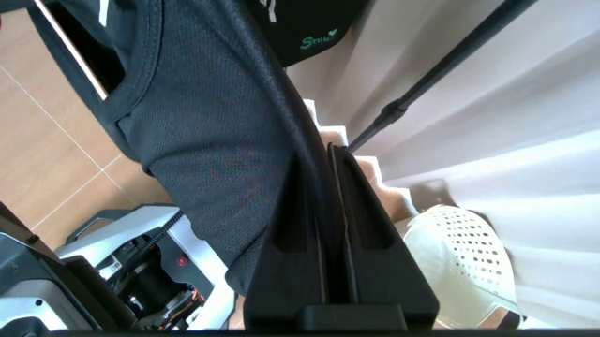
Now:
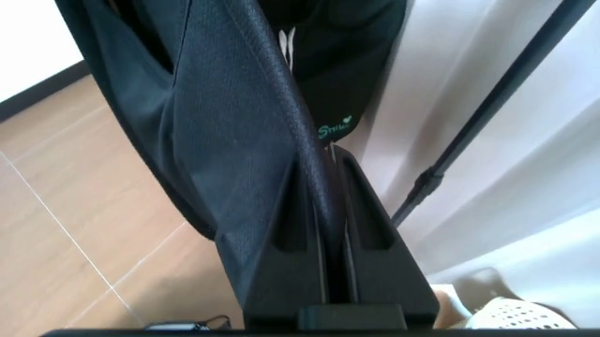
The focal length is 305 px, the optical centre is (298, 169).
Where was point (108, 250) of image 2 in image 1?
[93, 135]
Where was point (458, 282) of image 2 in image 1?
[414, 187]
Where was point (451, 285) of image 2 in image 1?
[407, 189]
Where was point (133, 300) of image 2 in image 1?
[123, 183]
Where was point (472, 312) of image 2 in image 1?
[419, 211]
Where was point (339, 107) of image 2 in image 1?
[326, 22]
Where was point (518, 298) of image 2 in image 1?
[457, 205]
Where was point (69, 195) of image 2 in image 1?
[43, 76]
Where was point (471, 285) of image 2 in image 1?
[423, 190]
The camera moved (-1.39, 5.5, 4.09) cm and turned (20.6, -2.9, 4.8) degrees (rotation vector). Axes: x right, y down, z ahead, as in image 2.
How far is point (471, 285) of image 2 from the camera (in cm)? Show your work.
Match in image 1: (423, 190)
Lens distortion: small
Without the rotation = (423, 190) rotated by (-20.6, 2.9, -4.8) degrees = (460, 297)
Shift in y = 297 − 285 = 12 px
Pixels from centre = 297 − 169 = 128 px
Depth = (focal length × move down − pixels from centre × move ahead) / shift = (305 × 5.5 − 128 × 4.09) / 12 = (1677.5 − 523.52) / 12 = 1153.98 / 12 = 96.2 cm
